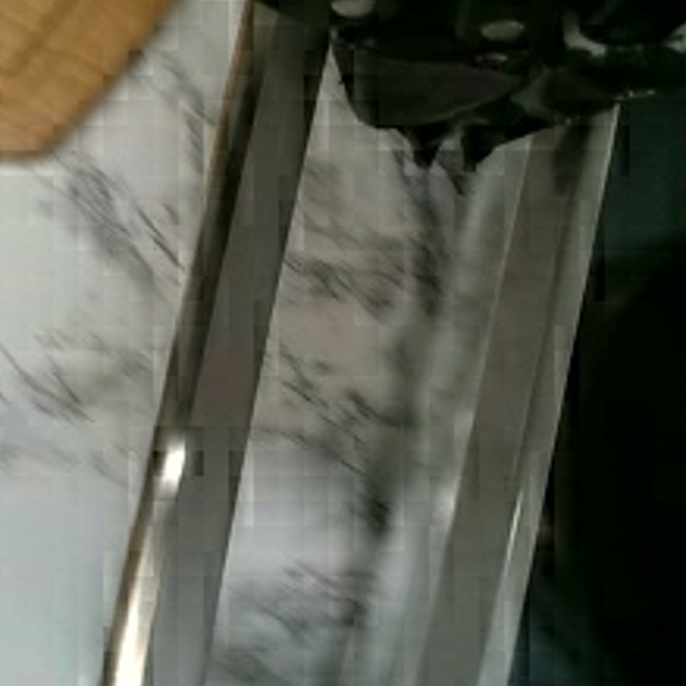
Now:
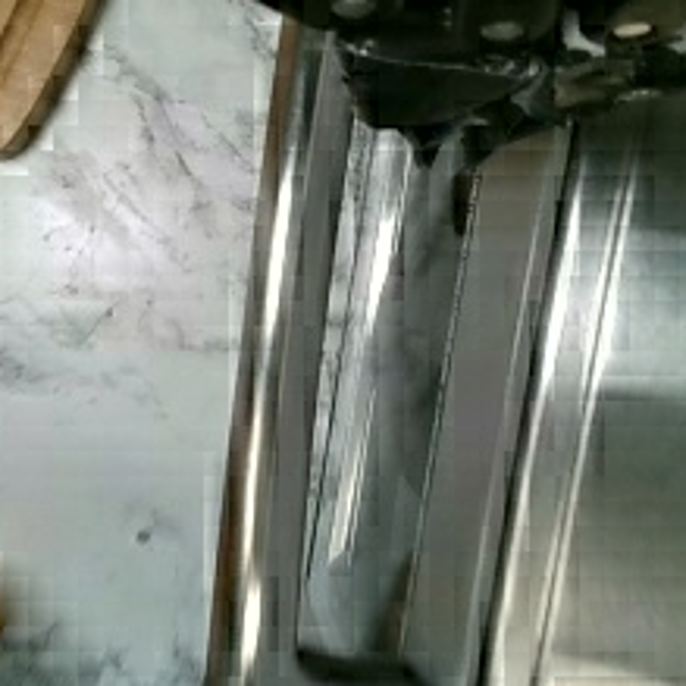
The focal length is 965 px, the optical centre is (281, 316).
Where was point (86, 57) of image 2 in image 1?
[140, 60]
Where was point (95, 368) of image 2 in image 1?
[81, 447]
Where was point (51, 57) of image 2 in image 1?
[116, 51]
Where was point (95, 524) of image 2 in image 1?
[45, 659]
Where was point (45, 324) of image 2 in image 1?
[25, 379]
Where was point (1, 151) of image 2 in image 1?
[20, 152]
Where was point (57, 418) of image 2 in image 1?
[19, 510]
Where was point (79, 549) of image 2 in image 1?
out of view
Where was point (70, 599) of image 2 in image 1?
out of view
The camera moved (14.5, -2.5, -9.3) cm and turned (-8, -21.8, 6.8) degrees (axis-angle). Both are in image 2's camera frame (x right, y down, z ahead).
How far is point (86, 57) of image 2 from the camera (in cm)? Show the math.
In image 1: (140, 60)
Lens distortion: small
With the camera's turn undone = (140, 60) rotated by (8, 21.8, -6.8) degrees = (474, -99)
Parallax in x = 474 - 86 = 388 px
Pixels from centre = 474 - 281 = 193 px
Depth = (focal length · move right - pixels from centre · move ahead) / parallax = (965 · 14.5 - 193 · (-9.3)) / 388 = (13992.5 - (-1794.9)) / 388 = 15787.4 / 388 = 40.7 cm
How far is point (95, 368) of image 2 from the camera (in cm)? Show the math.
In image 1: (81, 447)
Lens distortion: small
With the camera's turn undone = (81, 447) rotated by (8, 21.8, -6.8) degrees = (461, 310)
Parallax in x = 461 - 95 = 366 px
Pixels from centre = 461 - 281 = 180 px
Depth = (focal length · move right - pixels from centre · move ahead) / parallax = (965 · 14.5 - 180 · (-9.3)) / 366 = (13992.5 - (-1674)) / 366 = 15666.5 / 366 = 42.8 cm
